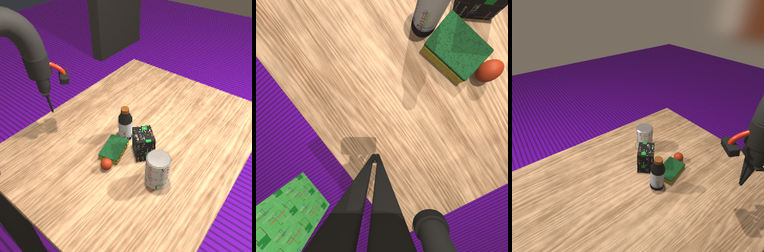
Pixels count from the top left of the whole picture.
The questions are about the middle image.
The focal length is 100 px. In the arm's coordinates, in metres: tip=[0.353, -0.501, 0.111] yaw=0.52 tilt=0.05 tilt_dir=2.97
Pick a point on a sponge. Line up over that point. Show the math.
Sponge: at (456, 48)
Where the gripper would land: (380, 135)
Error right in the image ≈ 0.145 m
Error up in the image ≈ 0.179 m
Image right, in the arm's axes = (cos(yaw), sin(yaw)) = (cos(0.52), sin(0.52)) = (0.868, 0.497)
Image up, in the arm's axes = (-sin(yaw), cos(yaw)) = (-0.497, 0.868)
Move = error right · image right + error up · image up = 0.145 · (0.868, 0.497) + 0.179 · (-0.497, 0.868) = (0.037, 0.227) m
Goal = tip + move = (0.353, -0.501) + (0.037, 0.227) = (0.390, -0.274) m
Distance to move = √(0.037² + 0.227²) = 0.230 m
Lined up to begin with (within 0.02 m)? 0.230 ≥ 0.02, so no
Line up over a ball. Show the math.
Ball: at (489, 70)
Where the gripper would land: (380, 135)
Error right in the image ≈ 0.202 m
Error up in the image ≈ 0.135 m
Image right, in the arm's axes = (cos(yaw), sin(yaw)) = (cos(0.52), sin(0.52)) = (0.868, 0.497)
Image up, in the arm's axes = (-sin(yaw), cos(yaw)) = (-0.497, 0.868)
Move = error right · image right + error up · image up = 0.202 · (0.868, 0.497) + 0.135 · (-0.497, 0.868) = (0.108, 0.218) m
Goal = tip + move = (0.353, -0.501) + (0.108, 0.218) = (0.461, -0.283) m
Distance to move = √(0.108² + 0.218²) = 0.243 m
Lined up to begin with (within 0.02 m)? 0.243 ≥ 0.02, so no
